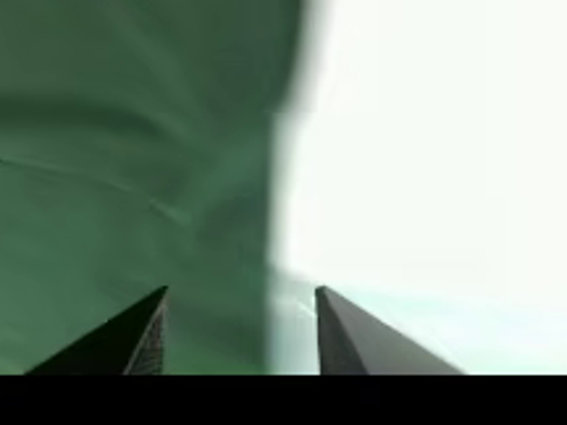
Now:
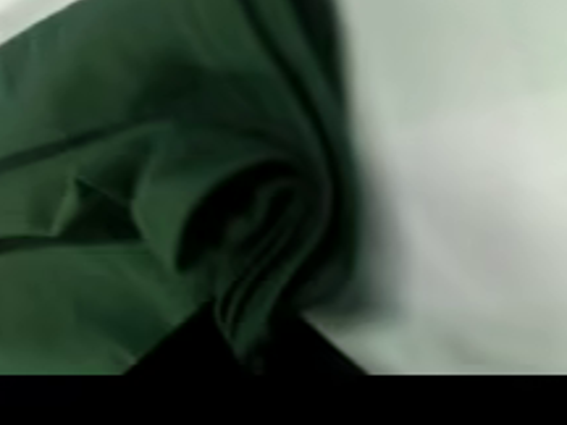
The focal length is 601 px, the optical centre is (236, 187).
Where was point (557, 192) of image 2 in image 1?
[323, 17]
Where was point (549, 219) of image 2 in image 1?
[317, 32]
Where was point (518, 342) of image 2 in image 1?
[292, 109]
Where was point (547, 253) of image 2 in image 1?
[314, 53]
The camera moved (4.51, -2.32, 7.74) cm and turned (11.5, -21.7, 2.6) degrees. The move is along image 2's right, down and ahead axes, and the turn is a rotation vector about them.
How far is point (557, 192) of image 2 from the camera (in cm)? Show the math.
In image 1: (323, 17)
Lens distortion: small
With the camera's turn undone = (323, 17) rotated by (-11.5, 21.7, -2.6) degrees = (567, 120)
Shift in y = 120 − 192 = -72 px
Pixels from centre = 120 − 187 = -67 px
Depth = (focal length × move down − pixels from centre × move ahead) / shift = (601 × (-2.32) − (-67) × 7.74) / (-72) = (-1394.32 − (-518.58)) / (-72) = -875.74 / (-72) = 12.2 cm
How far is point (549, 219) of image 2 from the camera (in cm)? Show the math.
In image 1: (317, 32)
Lens distortion: small
With the camera's turn undone = (317, 32) rotated by (-11.5, 21.7, -2.6) degrees = (562, 136)
Shift in y = 136 − 219 = -83 px
Pixels from centre = 136 − 187 = -51 px
Depth = (focal length × move down − pixels from centre × move ahead) / shift = (601 × (-2.32) − (-51) × 7.74) / (-83) = (-1394.32 − (-394.74)) / (-83) = -999.58 / (-83) = 12.0 cm
